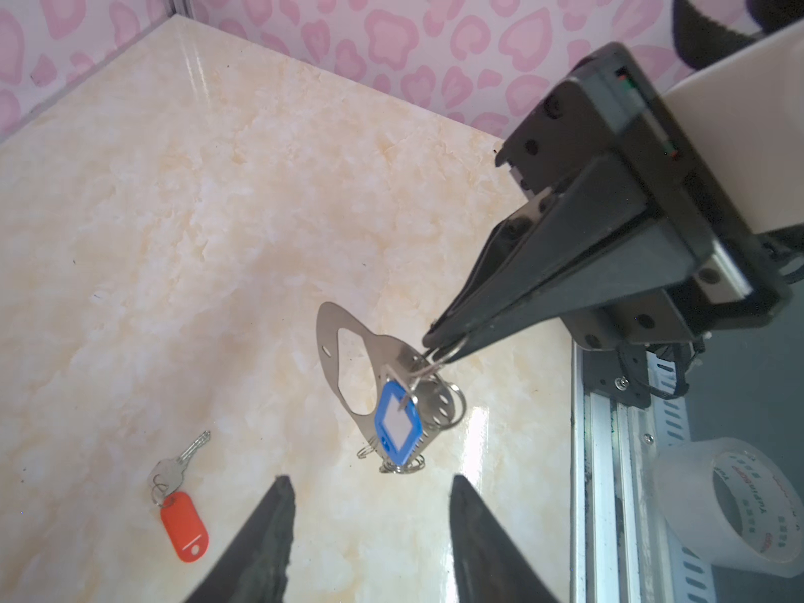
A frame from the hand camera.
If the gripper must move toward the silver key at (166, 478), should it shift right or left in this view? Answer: Left.
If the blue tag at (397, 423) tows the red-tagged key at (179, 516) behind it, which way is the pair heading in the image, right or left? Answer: Right.
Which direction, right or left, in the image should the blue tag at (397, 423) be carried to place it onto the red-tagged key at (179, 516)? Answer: Left.
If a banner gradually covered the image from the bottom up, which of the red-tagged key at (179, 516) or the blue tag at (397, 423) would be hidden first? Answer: The red-tagged key.
